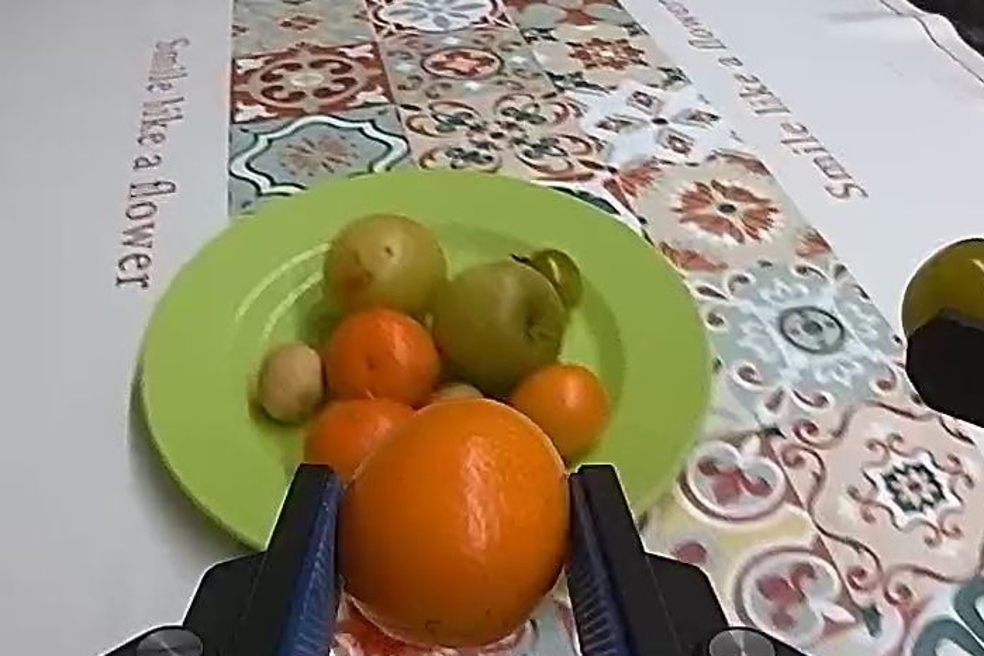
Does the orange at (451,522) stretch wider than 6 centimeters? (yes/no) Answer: No.
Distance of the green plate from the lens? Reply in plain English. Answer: The camera is separated from the green plate by 35.9 centimeters.
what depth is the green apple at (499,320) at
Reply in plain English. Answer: The camera sees the green apple at (499,320) at a depth of 30.4 centimeters.
